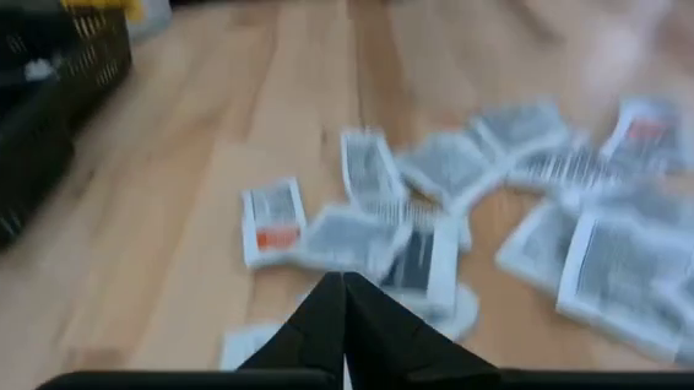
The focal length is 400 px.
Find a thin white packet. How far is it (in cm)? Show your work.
Location: (274, 212)
Edge pixels: (241, 225), (305, 220)
Size in the image = sqrt((305 - 241)^2 + (225 - 220)^2) = 64 px
Actual size ≈ 3.3 cm
Depth = focal length * actual size / size in the image = 400 * 3.3 / 64 = 20.6 cm
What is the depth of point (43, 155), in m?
0.23
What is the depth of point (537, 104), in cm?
23.0
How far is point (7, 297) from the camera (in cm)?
19.2
